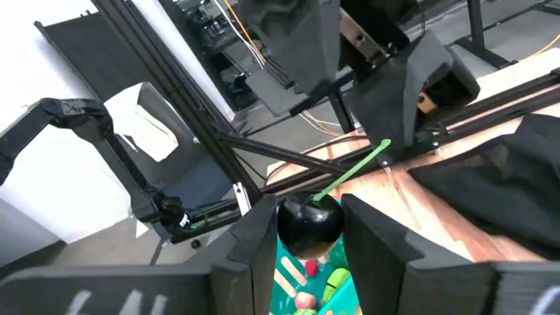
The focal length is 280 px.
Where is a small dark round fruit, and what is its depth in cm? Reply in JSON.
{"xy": [310, 220], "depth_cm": 9.4}
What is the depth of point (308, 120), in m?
2.811
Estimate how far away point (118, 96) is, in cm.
169.6
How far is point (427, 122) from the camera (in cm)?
19.4
